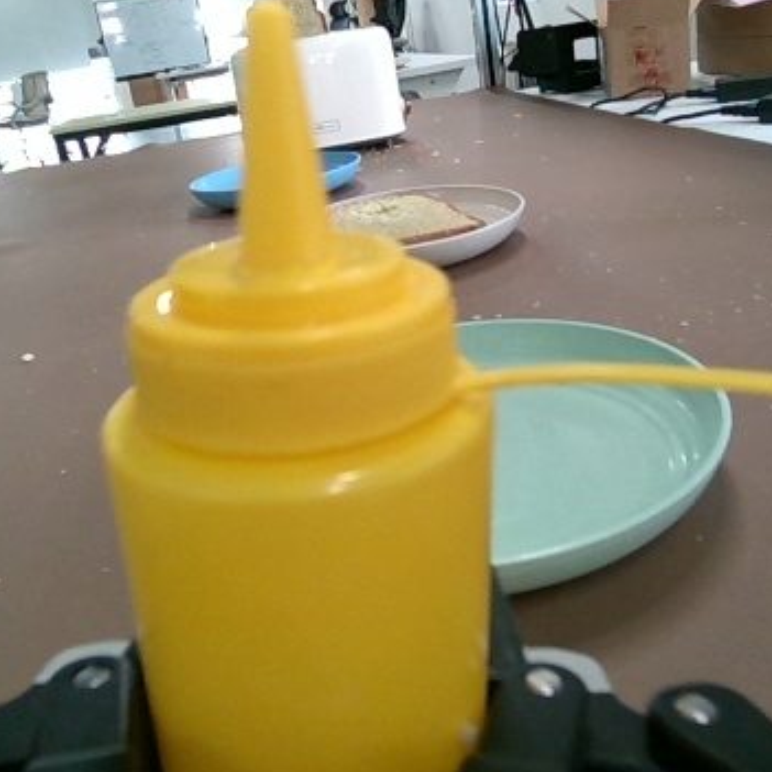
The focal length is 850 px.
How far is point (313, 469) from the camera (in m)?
0.09
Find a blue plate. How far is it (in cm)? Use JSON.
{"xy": [216, 190], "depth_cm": 91.2}
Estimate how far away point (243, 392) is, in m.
0.08
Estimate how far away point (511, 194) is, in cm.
69.1
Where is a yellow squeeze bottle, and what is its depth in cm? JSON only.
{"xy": [300, 443], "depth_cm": 8.4}
